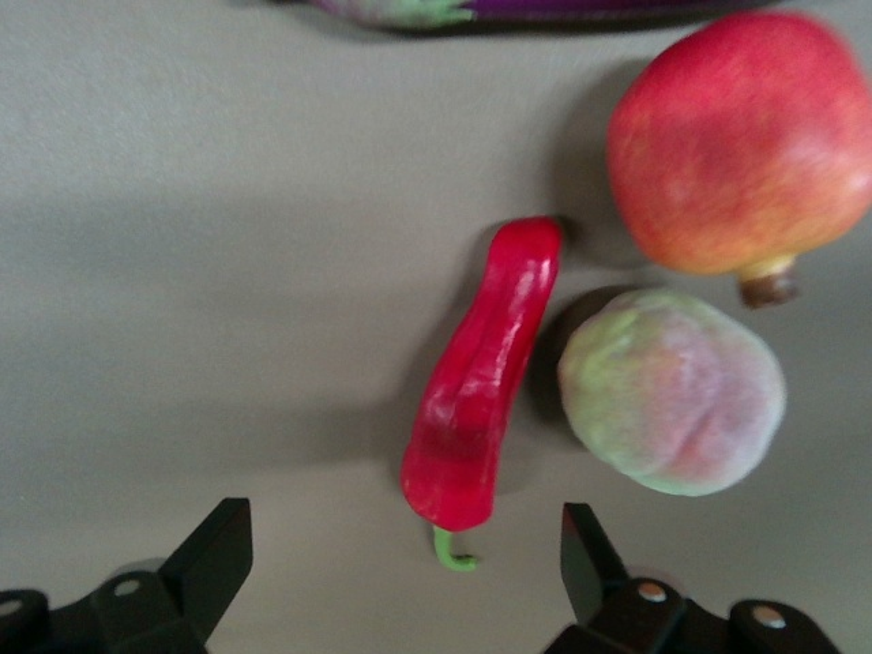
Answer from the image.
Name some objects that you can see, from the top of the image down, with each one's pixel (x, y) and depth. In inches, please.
- red pomegranate: [743, 149]; 5.5 in
- green and pink peach: [664, 387]; 6.8 in
- red chili pepper: [450, 465]; 8.0 in

